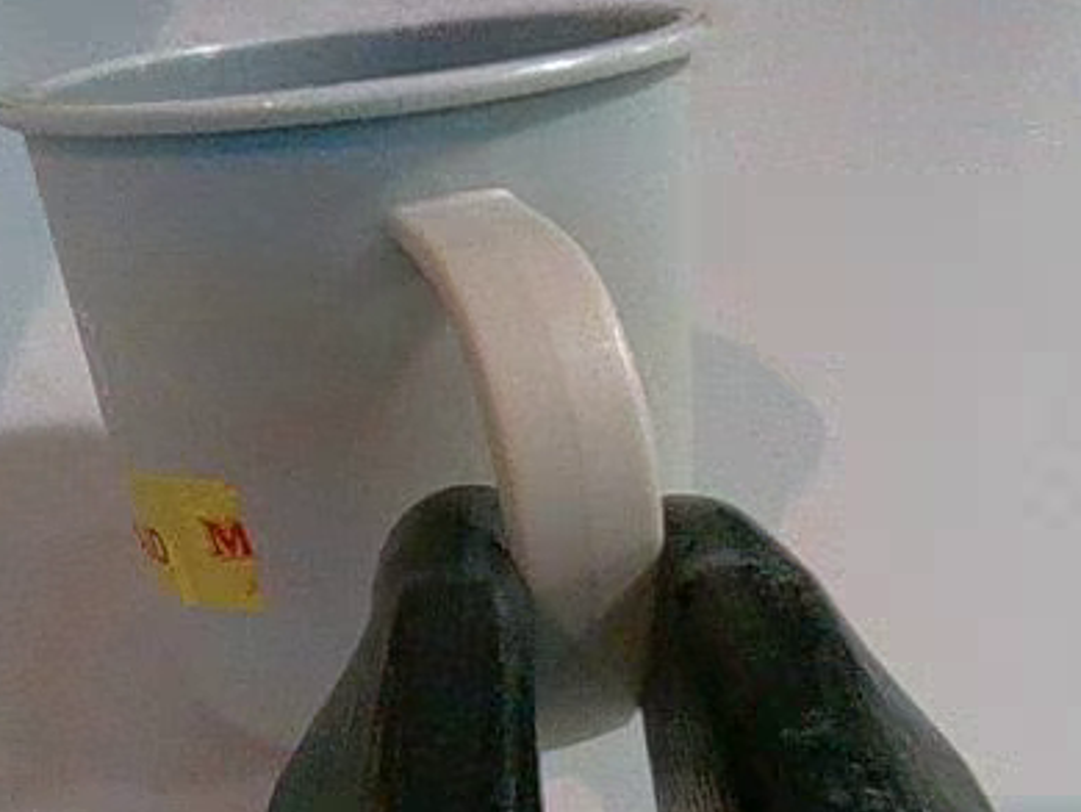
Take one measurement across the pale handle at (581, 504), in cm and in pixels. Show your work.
Physical size: about 4.5 cm
Endpoints: (480, 193), (639, 678)
Size in the image = sqrt((639 - 480)^2 + (678 - 193)^2) = 510 px
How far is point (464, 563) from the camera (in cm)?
8.2
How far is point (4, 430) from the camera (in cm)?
20.3
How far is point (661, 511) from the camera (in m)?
0.09
